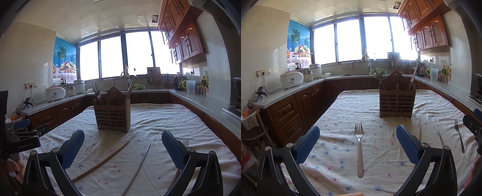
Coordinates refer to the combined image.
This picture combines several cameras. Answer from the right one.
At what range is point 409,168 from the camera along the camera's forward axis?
0.14 m

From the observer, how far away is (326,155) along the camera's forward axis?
0.672 feet

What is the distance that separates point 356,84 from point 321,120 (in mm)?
1127

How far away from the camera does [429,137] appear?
0.21 meters

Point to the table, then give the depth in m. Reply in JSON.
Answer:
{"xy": [346, 102], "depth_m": 0.554}

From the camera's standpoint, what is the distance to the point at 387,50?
181.8 centimetres

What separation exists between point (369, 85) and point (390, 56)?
74.6 centimetres

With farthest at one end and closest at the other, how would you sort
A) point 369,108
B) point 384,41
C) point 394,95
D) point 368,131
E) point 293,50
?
point 384,41
point 293,50
point 369,108
point 394,95
point 368,131

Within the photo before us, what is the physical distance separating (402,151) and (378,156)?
6.7 centimetres

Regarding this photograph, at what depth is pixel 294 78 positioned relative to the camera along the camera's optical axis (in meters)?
1.01

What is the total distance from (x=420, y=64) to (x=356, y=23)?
169.6cm

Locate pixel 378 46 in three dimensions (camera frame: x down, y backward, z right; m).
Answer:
(-1.180, -1.823, 0.478)

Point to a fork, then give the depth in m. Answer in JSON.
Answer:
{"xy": [359, 149], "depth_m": 0.224}

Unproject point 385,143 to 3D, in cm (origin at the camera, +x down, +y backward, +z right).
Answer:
(12.8, -23.4, 8.0)

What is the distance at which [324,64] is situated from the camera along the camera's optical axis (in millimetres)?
2084

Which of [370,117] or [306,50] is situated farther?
[306,50]

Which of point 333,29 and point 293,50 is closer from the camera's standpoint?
point 293,50

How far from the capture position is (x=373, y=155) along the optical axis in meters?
0.20

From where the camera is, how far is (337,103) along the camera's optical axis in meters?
0.56
